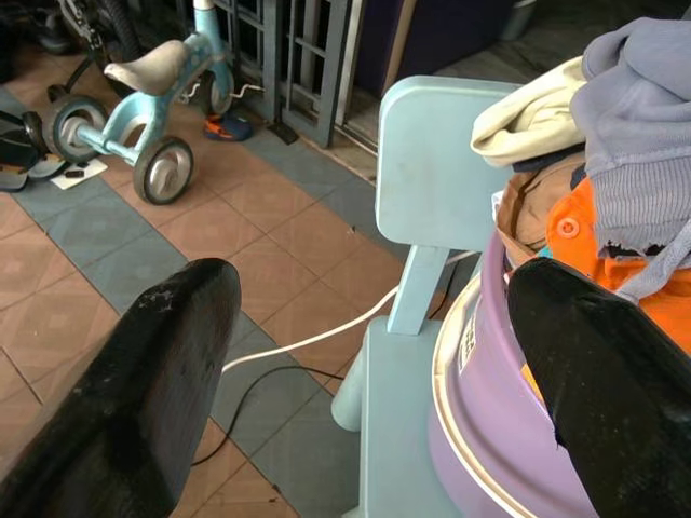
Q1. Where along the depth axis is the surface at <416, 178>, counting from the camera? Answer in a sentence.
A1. The surface at <416, 178> lies at roughly 45.0 centimetres from the camera.

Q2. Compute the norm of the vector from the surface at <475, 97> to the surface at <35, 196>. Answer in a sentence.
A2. The surface at <35, 196> lies at a distance from the surface at <475, 97> of about 110.4 centimetres.

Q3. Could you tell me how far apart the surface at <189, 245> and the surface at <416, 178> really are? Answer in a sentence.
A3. Measured point to point, the surface at <189, 245> and the surface at <416, 178> are 73.8 centimetres apart.

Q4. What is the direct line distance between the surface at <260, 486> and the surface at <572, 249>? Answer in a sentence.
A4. Measured point to point, the surface at <260, 486> and the surface at <572, 249> are 73.0 centimetres apart.

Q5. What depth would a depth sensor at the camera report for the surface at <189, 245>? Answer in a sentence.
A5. The surface at <189, 245> appears at a camera distance of 103.4 centimetres.

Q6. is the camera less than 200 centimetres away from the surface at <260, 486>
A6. yes

